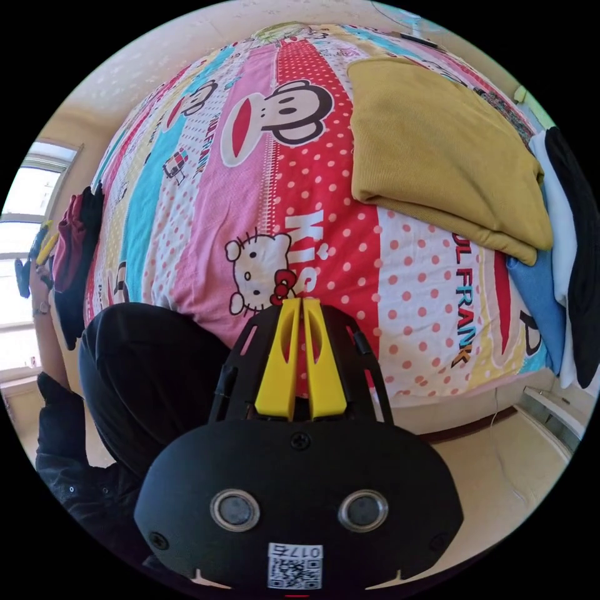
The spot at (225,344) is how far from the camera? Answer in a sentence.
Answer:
The distance between the lens and the spot at (225,344) is 7.1 inches.
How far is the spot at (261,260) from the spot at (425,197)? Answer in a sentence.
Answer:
Between the spot at (261,260) and the spot at (425,197), the distance is 6.4 inches.
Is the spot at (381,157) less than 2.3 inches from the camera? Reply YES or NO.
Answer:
NO
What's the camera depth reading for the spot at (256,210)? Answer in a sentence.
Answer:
From where the picture was taken, the spot at (256,210) is about 6.5 inches away.
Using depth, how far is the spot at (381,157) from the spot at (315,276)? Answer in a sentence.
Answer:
distance from the spot at (381,157) to the spot at (315,276) is roughly 5.0 inches
